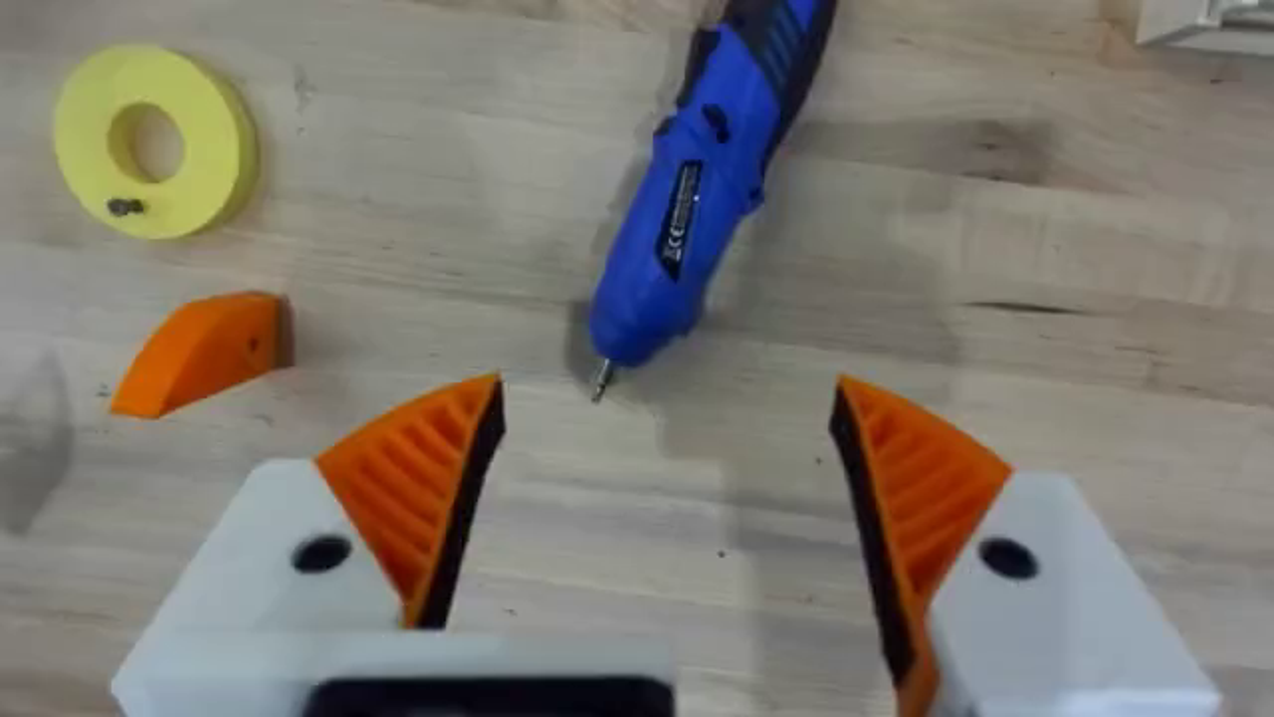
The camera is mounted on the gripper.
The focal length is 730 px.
How much length does the small orange block at column 206, row 353 have?
88 millimeters
width check, the small orange block at column 206, row 353 vs 56 millimeters: is it wider
No
